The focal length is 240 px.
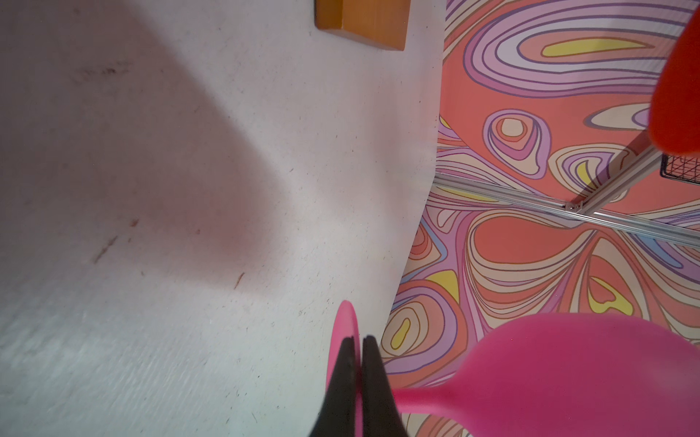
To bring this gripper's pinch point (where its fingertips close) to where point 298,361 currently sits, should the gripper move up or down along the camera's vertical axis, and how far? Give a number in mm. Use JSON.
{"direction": "down", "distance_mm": 90}

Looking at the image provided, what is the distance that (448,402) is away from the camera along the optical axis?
0.357 feet

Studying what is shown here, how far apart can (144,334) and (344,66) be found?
194mm

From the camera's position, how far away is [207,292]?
129 mm

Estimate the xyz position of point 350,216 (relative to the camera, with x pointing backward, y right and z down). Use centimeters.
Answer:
(-27.5, -0.2, 0.2)

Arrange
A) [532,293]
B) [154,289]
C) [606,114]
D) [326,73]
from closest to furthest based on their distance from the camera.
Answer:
[154,289], [326,73], [606,114], [532,293]

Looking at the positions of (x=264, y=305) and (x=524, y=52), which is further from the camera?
(x=524, y=52)

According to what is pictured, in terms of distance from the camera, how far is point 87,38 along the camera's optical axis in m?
0.07

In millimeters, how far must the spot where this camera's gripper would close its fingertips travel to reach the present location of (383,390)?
28

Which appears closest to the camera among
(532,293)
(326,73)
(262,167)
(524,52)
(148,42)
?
(148,42)

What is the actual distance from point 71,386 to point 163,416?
53mm

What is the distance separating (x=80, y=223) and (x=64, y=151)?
0.069ft

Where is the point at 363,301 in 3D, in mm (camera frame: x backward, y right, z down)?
(-422, 19, 140)

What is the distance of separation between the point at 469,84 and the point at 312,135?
543 mm

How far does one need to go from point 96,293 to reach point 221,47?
0.10 metres

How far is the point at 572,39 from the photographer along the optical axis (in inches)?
16.82

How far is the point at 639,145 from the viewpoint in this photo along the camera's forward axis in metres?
0.54

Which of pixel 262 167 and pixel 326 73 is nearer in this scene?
pixel 262 167

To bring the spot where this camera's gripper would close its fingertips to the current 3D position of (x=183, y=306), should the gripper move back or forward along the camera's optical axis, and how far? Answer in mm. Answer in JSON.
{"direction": "forward", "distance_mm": 24}

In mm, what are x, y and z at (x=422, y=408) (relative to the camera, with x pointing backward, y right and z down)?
(-107, 31, 79)

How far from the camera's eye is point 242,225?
0.453ft

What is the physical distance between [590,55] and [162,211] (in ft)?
2.17

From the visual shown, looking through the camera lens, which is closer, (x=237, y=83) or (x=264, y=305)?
(x=237, y=83)

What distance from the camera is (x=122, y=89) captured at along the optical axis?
79 mm

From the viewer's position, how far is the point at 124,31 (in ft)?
0.25

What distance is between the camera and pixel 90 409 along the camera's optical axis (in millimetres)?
94

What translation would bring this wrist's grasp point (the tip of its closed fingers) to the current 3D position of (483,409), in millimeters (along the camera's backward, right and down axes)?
(-9, 56, 26)
